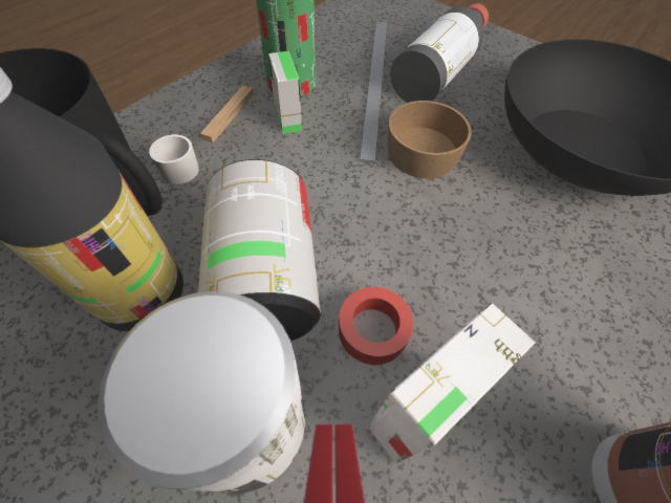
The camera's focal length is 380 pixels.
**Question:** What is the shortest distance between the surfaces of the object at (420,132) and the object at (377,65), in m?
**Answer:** 0.011 m

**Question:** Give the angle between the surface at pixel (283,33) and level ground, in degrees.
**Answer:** 90°

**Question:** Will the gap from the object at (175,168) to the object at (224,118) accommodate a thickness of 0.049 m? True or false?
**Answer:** false

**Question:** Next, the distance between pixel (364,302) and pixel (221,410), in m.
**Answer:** 0.144 m

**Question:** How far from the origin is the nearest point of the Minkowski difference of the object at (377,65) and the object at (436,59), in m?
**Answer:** 0.014 m

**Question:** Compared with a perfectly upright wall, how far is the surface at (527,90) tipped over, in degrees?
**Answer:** 43°

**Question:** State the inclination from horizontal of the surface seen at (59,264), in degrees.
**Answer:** 90°

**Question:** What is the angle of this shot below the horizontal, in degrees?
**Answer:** 57°

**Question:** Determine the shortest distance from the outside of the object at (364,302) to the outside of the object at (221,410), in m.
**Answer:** 0.041 m

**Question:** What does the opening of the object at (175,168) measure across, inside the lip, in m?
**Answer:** 0.031 m

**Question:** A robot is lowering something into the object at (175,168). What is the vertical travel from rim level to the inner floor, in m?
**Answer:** 0.023 m

